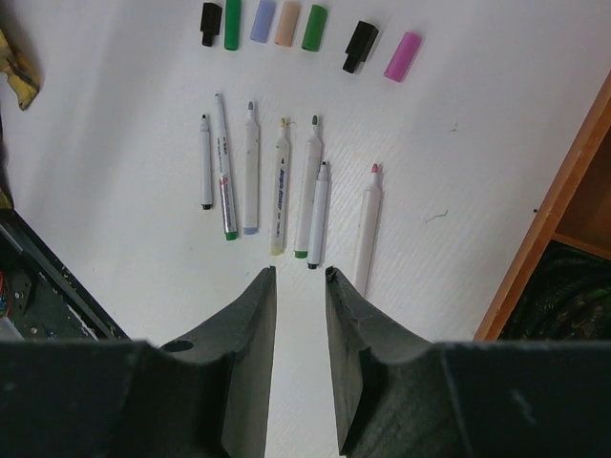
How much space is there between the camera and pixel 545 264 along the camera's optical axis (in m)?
0.199

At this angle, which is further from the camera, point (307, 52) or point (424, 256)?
point (307, 52)

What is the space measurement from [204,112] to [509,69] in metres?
0.246

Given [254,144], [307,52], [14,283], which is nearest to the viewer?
[307,52]

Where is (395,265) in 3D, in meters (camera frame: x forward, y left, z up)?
(0.274, -0.066, -0.026)

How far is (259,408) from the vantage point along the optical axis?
8.1cm

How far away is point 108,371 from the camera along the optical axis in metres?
0.033

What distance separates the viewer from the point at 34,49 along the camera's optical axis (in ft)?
1.483

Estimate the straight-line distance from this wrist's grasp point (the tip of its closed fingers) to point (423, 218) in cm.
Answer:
14.3

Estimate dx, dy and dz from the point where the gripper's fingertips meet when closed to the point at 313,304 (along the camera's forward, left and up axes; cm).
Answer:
(16.0, -0.9, -4.5)

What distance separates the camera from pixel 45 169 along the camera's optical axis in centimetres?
47.1

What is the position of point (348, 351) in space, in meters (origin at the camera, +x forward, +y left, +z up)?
(0.075, -0.009, -0.025)

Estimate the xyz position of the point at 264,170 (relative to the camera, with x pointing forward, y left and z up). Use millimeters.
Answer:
(318, 34, 51)

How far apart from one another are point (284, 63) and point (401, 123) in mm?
110

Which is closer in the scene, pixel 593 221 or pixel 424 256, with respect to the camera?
pixel 593 221

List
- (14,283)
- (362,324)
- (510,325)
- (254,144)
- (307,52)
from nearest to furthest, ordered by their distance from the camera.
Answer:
(362,324) → (510,325) → (307,52) → (254,144) → (14,283)

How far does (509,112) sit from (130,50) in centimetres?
35.7

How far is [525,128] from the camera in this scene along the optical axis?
0.227m

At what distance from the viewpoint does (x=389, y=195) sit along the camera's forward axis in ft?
0.889

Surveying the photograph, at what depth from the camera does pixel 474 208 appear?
24.6 cm

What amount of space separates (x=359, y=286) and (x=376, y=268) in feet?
0.063

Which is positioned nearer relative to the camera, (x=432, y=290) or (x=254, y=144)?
(x=432, y=290)

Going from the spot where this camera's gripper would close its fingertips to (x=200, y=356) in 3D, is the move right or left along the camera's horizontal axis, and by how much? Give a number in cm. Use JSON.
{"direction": "left", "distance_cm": 1.7}

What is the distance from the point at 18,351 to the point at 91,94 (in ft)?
1.521

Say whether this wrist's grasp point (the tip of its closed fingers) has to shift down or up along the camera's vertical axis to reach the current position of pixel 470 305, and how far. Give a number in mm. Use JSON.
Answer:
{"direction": "down", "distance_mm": 35}

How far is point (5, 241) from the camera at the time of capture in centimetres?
52.8

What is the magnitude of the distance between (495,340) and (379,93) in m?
0.178
